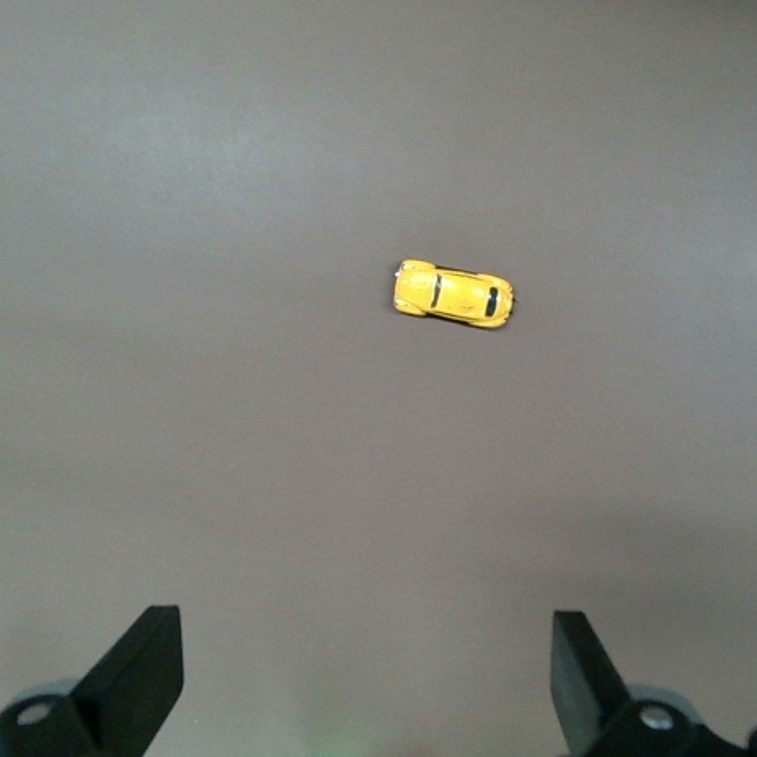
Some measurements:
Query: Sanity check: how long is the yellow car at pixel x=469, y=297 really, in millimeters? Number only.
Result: 106
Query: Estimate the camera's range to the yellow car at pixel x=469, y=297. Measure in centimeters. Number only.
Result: 55.4
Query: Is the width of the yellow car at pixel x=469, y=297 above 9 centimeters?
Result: nope
